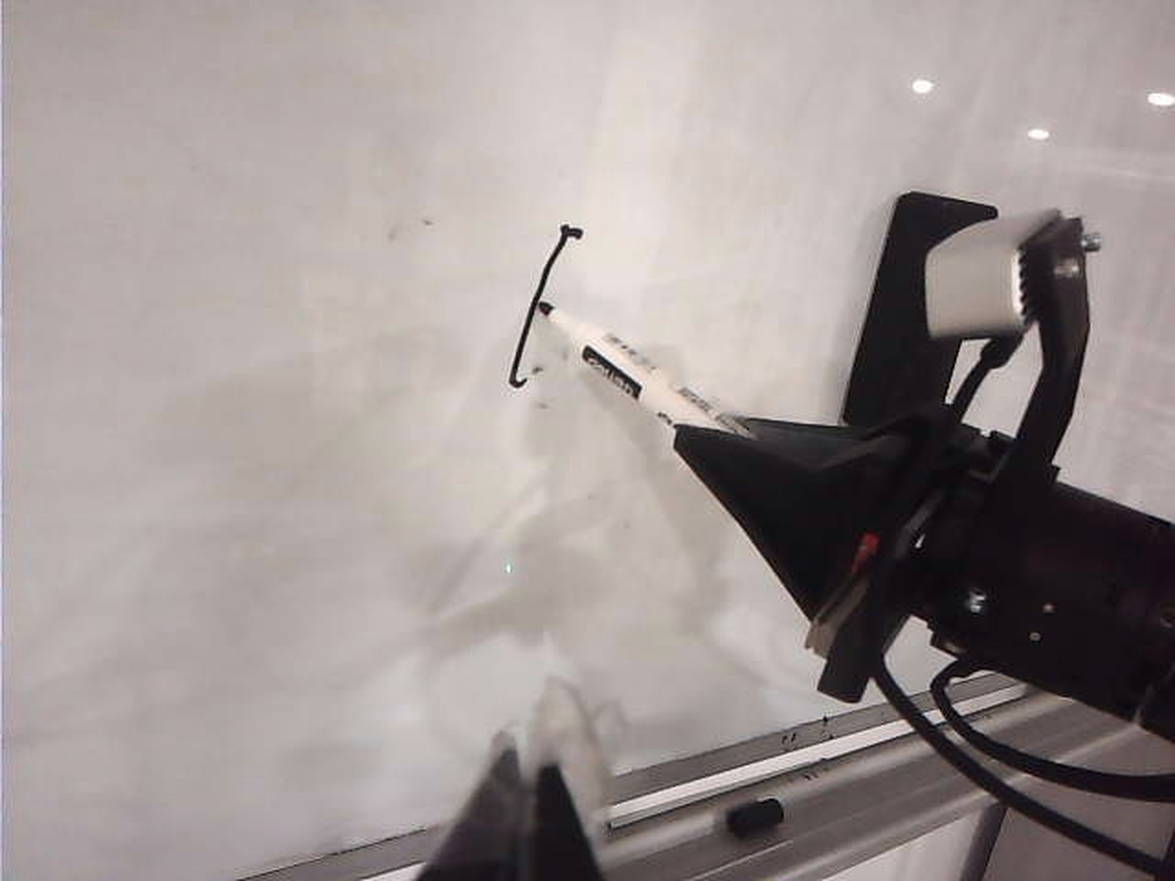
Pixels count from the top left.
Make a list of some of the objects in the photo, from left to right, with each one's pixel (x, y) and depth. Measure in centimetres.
whiteboard: [289, 542]; 30.6 cm
black marker cap: [744, 821]; 48.7 cm

